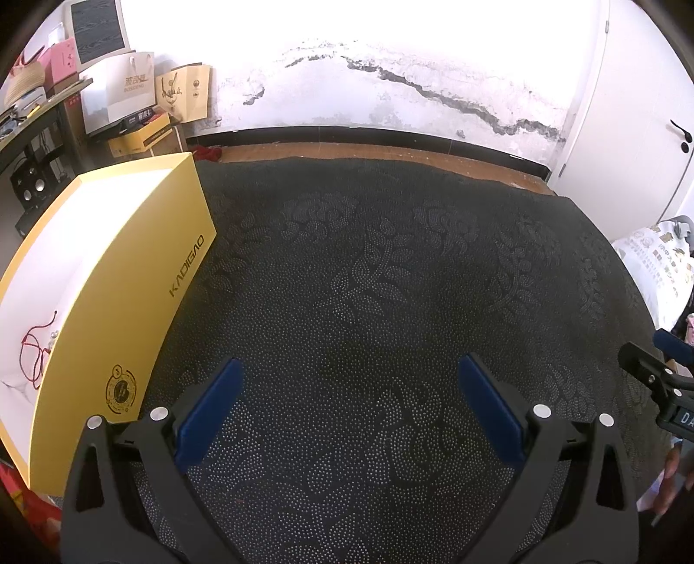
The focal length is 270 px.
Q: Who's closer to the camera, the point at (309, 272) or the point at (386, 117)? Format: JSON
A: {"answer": "point at (309, 272)"}
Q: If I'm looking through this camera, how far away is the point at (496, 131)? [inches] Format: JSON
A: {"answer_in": 50.6}
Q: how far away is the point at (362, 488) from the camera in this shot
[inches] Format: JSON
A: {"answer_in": 5.6}
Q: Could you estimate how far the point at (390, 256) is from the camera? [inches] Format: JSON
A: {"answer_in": 10.8}
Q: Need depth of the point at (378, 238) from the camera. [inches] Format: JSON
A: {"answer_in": 11.4}
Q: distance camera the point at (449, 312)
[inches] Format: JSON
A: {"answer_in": 9.3}
